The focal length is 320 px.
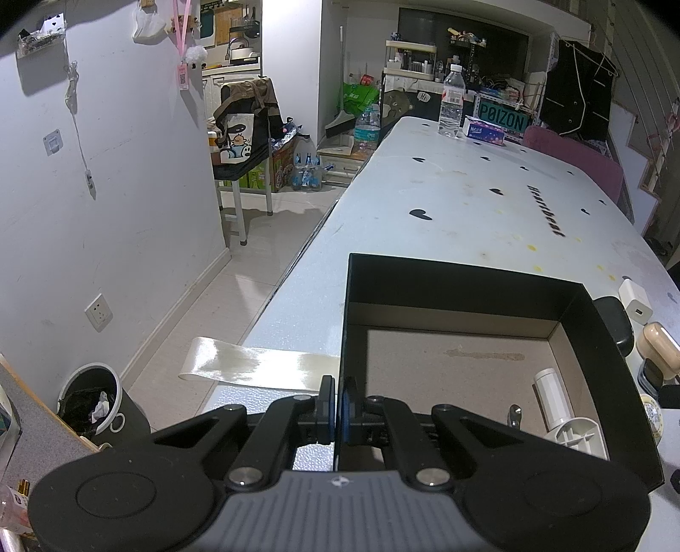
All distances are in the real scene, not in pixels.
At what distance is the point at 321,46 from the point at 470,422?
7.212ft

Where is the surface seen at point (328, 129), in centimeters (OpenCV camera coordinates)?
(-7.4, -125.8, 196.4)

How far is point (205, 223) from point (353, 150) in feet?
4.271

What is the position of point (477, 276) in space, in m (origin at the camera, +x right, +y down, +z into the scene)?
(0.099, -0.024, 0.210)

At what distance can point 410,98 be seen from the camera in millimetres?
1653

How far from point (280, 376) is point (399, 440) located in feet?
0.491

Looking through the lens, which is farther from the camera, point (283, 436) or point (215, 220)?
point (215, 220)

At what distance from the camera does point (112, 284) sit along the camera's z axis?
0.811 m

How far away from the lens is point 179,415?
0.909 metres

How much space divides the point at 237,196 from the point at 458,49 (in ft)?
5.405

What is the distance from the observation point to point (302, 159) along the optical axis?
203.8 cm

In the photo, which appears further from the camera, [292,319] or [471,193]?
[471,193]

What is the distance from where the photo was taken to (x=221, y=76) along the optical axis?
5.724ft

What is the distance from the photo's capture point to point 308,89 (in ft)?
5.565

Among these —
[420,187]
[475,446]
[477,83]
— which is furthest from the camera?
[477,83]

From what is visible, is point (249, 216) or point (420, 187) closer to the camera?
point (420, 187)

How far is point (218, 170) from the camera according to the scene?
1.276 metres

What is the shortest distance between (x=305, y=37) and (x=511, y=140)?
4.678 feet

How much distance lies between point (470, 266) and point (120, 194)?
0.974m

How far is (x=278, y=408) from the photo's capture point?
0.316 feet

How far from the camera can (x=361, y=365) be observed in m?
0.223

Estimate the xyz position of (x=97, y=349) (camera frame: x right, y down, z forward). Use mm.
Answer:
(-762, 124, 784)

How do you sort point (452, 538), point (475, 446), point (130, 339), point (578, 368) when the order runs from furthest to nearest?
1. point (130, 339)
2. point (578, 368)
3. point (475, 446)
4. point (452, 538)
